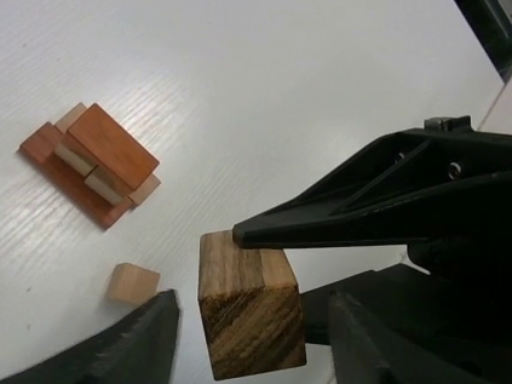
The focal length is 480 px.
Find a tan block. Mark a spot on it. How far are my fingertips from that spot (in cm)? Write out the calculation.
Where the fingertips would meet: pixel (250, 302), depth: about 14.9 cm
Tan block: pixel (134, 284), depth: about 36.8 cm
Ahead = object depth - fingertip depth = 36.8 - 14.9 = 21.9 cm
Right of the fingertips: about -10.0 cm
Down from the fingertips: about 1.3 cm
Total distance = sqrt(ahead^2 + right^2 + down^2) = sqrt(21.9^2 + (-10.0)^2 + 1.3^2) = 24.1 cm
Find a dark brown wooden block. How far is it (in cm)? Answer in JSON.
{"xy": [247, 287], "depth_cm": 13.8}
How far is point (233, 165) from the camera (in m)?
0.457
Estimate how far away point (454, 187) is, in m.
0.139
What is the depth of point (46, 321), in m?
0.359
